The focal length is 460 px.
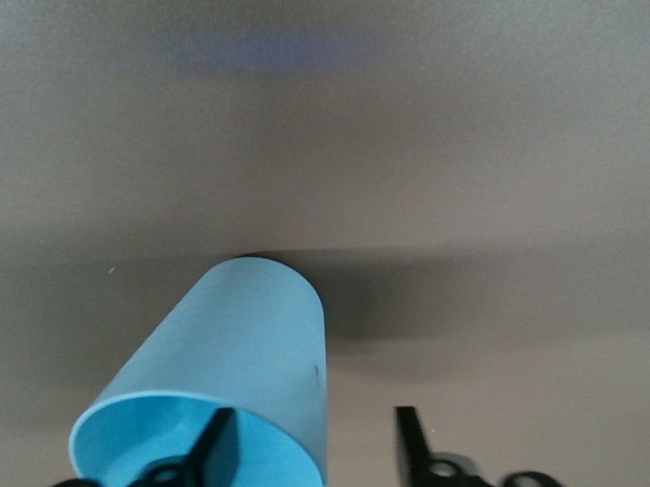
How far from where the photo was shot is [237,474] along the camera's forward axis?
159 mm

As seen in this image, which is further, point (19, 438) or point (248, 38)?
point (19, 438)

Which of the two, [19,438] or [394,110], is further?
[19,438]

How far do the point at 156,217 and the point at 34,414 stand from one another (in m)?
0.162

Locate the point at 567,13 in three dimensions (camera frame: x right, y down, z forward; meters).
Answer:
(0.071, -0.068, 0.132)

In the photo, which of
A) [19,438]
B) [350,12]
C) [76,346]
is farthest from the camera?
[19,438]

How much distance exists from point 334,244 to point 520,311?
3.30 inches

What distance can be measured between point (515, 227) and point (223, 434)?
0.412 ft

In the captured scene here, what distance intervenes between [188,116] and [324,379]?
0.334 ft

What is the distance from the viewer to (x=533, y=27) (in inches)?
5.30

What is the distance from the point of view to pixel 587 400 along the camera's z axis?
21.0cm

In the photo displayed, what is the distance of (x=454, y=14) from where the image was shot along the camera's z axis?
13.6 centimetres

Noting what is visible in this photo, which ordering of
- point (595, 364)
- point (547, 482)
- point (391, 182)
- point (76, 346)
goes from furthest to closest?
point (76, 346) > point (595, 364) > point (391, 182) > point (547, 482)

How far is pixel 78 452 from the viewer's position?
12.9 cm

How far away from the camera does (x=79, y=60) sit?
6.11 inches

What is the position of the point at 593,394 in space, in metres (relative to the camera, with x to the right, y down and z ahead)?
(0.128, 0.072, 0.207)

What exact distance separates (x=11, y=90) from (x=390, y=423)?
0.215 metres

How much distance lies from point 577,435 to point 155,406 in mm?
204

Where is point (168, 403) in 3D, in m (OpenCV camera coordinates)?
(-0.061, 0.062, 0.176)

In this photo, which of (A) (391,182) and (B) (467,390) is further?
(B) (467,390)

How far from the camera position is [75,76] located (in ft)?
0.518

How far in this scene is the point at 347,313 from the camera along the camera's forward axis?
197mm

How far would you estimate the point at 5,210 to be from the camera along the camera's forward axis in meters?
0.189
